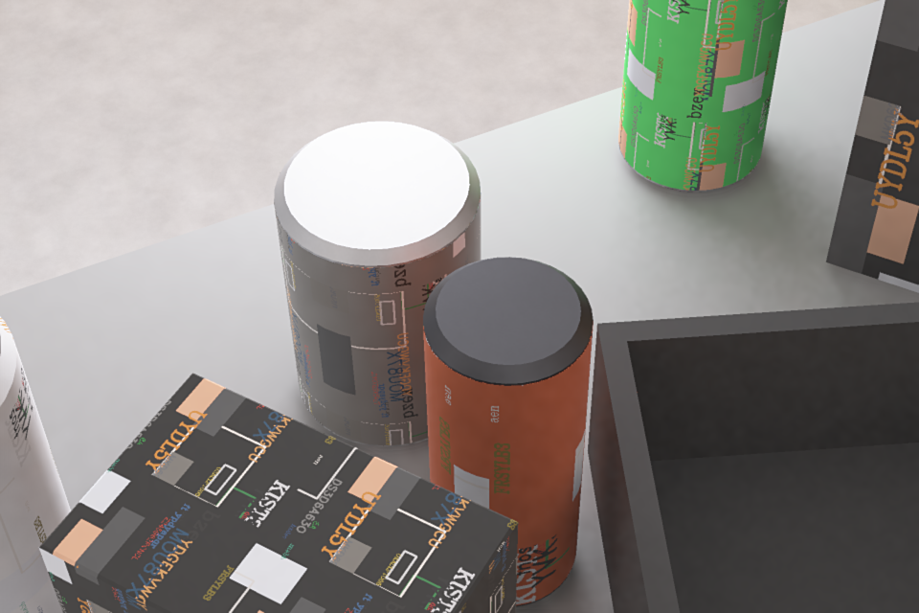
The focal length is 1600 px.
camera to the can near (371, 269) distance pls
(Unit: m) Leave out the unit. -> 0.55
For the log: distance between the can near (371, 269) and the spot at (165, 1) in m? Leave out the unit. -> 1.89
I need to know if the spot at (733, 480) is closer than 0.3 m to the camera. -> no
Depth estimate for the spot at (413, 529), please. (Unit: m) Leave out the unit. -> 0.39
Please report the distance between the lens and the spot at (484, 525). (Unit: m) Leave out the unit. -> 0.39
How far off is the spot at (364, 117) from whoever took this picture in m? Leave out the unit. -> 2.16
